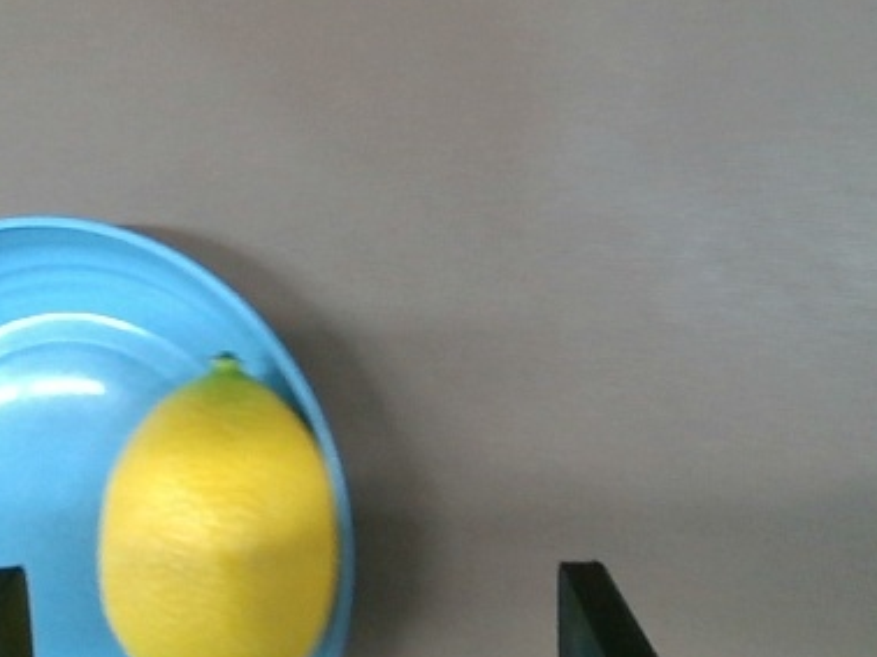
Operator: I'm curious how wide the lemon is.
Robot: Around 2.7 inches, I'd say.
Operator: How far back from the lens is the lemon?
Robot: The lemon sits about 8.9 inches away.
